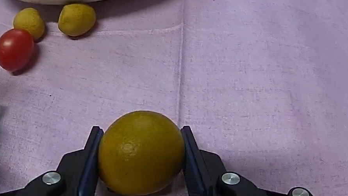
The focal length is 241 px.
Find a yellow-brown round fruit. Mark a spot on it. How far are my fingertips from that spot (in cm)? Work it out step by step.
Where the fingertips would meet: at (144, 138), depth ≈ 12.9 cm
Yellow-brown round fruit: at (140, 153), depth ≈ 9.1 cm
Forward = object depth - fingertip depth = 9.1 - 12.9 = -3.8 cm
Right of the fingertips ≈ -0.2 cm
Down from the fingertips ≈ -0.5 cm
Total distance = √(forward² + right² + down²) = √((-3.8)² + (-0.2)² + (-0.5)²) = 3.8 cm
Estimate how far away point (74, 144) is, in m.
0.128
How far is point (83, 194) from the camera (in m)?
0.075
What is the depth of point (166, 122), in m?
0.104
